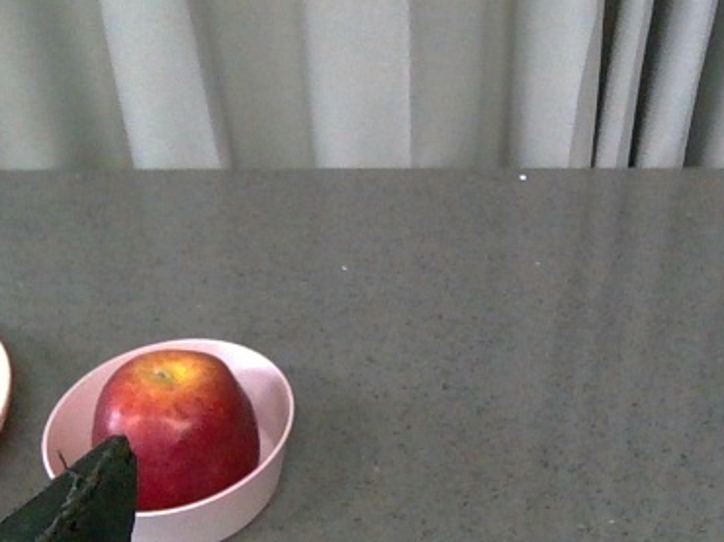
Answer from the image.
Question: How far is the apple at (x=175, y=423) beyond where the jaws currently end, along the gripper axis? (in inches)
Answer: 7.6 in

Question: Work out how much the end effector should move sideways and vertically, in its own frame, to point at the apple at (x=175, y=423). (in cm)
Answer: 10.6 cm left, then 15.7 cm down

